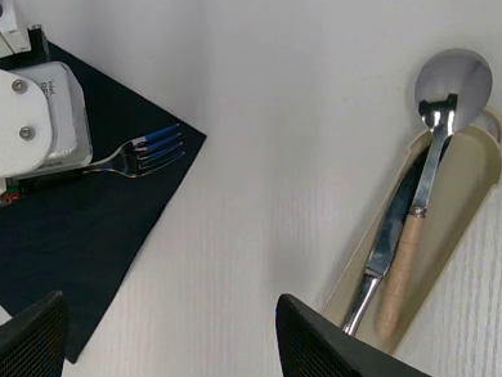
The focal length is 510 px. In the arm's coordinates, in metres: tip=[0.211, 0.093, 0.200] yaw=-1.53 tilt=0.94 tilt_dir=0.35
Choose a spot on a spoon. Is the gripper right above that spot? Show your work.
Spoon: pixel (452, 91)
Spot straight below the gripper: (289, 269)
Offset right in the image ≈ 0.092 m
Offset up in the image ≈ 0.101 m
Image right, in the arm's axes = (cos(yaw), sin(yaw)) = (cos(-1.53), sin(-1.53)) = (0.041, -0.999)
Image up, in the arm's axes = (-sin(yaw), cos(yaw)) = (0.999, 0.041)
Move = offset right × image right + offset up × image up = 0.092 × (0.041, -0.999) + 0.101 × (0.999, 0.041) = (0.105, -0.088) m
Goal = tip + move = (0.211, 0.093) + (0.105, -0.088) = (0.316, 0.005) m
Length of the move = √(0.105² + (-0.088)²) = 0.137 m
Lined up (within 0.02 m)? 0.137 ≥ 0.02, so no
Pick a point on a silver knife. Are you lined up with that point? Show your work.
Silver knife: pixel (389, 232)
Spot straight below the gripper: (289, 269)
Offset right in the image ≈ 0.059 m
Offset up in the image ≈ 0.024 m
Image right, in the arm's axes = (cos(yaw), sin(yaw)) = (cos(-1.53), sin(-1.53)) = (0.041, -0.999)
Image up, in the arm's axes = (-sin(yaw), cos(yaw)) = (0.999, 0.041)
Move = offset right × image right + offset up × image up = 0.059 × (0.041, -0.999) + 0.024 × (0.999, 0.041) = (0.026, -0.058) m
Goal = tip + move = (0.211, 0.093) + (0.026, -0.058) = (0.237, 0.035) m
Length of the move = √(0.026² + (-0.058)²) = 0.064 m
Lined up (within 0.02 m)? 0.064 ≥ 0.02, so no
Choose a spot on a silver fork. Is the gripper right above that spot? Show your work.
Silver fork: pixel (146, 155)
Spot straight below the gripper: (289, 269)
Offset right in the image ≈ -0.099 m
Offset up in the image ≈ 0.078 m
Image right, in the arm's axes = (cos(yaw), sin(yaw)) = (cos(-1.53), sin(-1.53)) = (0.041, -0.999)
Image up, in the arm's axes = (-sin(yaw), cos(yaw)) = (0.999, 0.041)
Move = offset right × image right + offset up × image up = -0.099 × (0.041, -0.999) + 0.078 × (0.999, 0.041) = (0.074, 0.102) m
Goal = tip + move = (0.211, 0.093) + (0.074, 0.102) = (0.285, 0.195) m
Length of the move = √(0.074² + 0.102²) = 0.126 m
Lined up (within 0.02 m)? 0.126 ≥ 0.02, so no
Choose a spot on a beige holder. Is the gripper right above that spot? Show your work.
Beige holder: pixel (473, 162)
Spot straight below the gripper: (289, 269)
Offset right in the image ≈ 0.103 m
Offset up in the image ≈ 0.063 m
Image right, in the arm's axes = (cos(yaw), sin(yaw)) = (cos(-1.53), sin(-1.53)) = (0.041, -0.999)
Image up, in the arm's axes = (-sin(yaw), cos(yaw)) = (0.999, 0.041)
Move = offset right × image right + offset up × image up = 0.103 × (0.041, -0.999) + 0.063 × (0.999, 0.041) = (0.067, -0.100) m
Goal = tip + move = (0.211, 0.093) + (0.067, -0.100) = (0.278, -0.007) m
Length of the move = √(0.067² + (-0.100)²) = 0.120 m
Lined up (within 0.02 m)? 0.120 ≥ 0.02, so no
